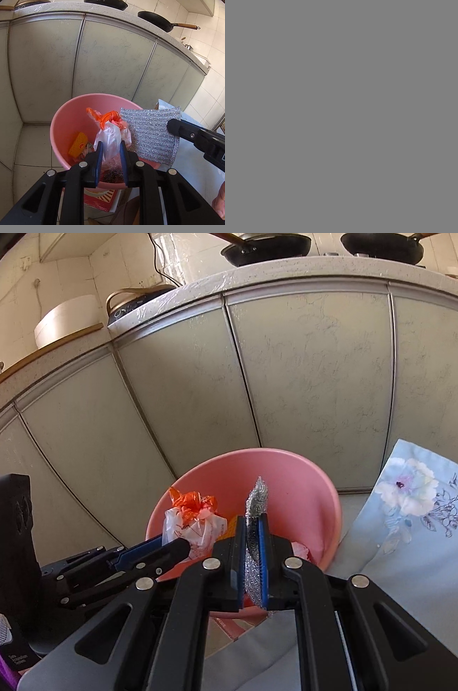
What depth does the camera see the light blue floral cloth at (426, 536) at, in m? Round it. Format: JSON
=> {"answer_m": 0.14}
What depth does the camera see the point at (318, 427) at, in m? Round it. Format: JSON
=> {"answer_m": 0.57}
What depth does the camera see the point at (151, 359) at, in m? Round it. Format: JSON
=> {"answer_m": 0.56}
